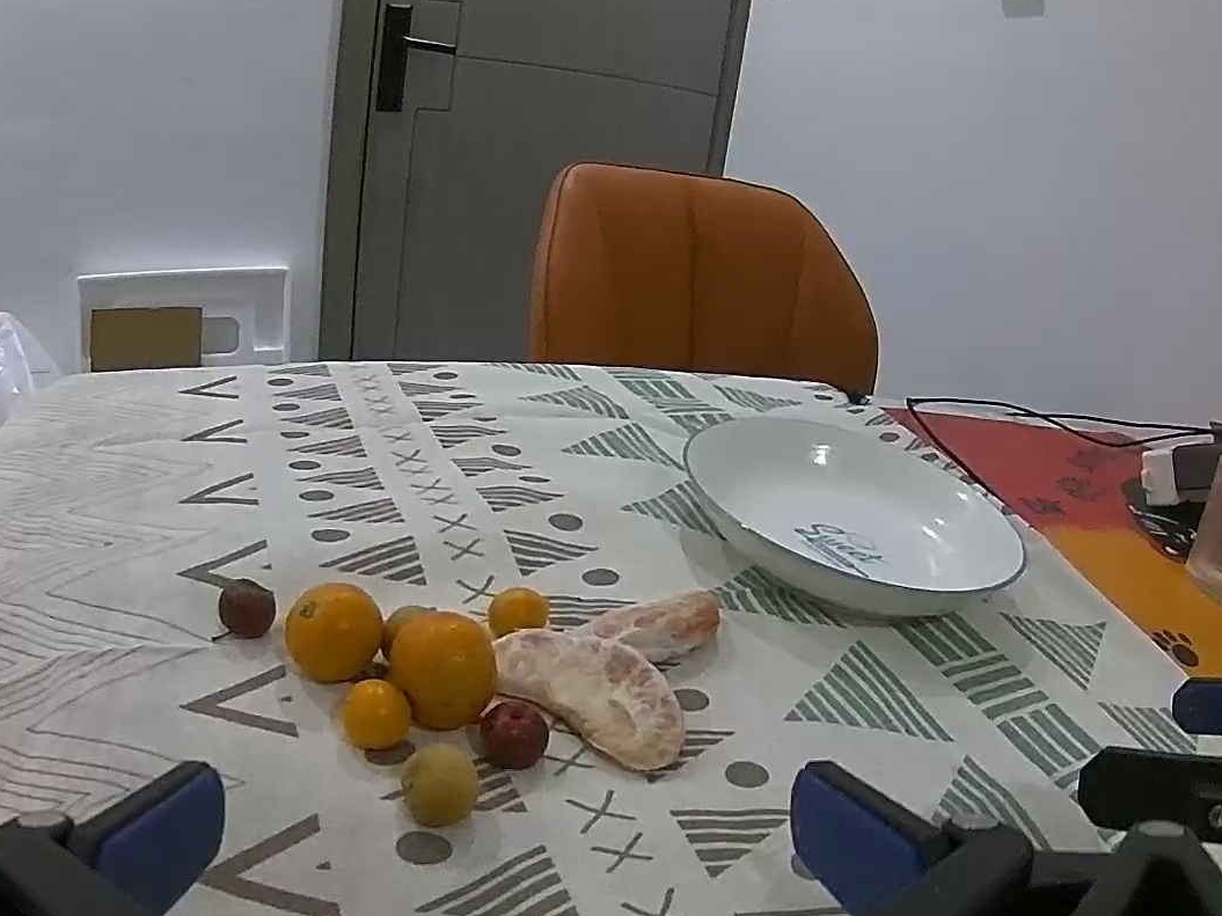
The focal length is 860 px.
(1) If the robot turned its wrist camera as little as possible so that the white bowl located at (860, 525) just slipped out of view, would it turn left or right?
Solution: Left
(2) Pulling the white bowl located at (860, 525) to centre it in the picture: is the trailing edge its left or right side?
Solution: Right
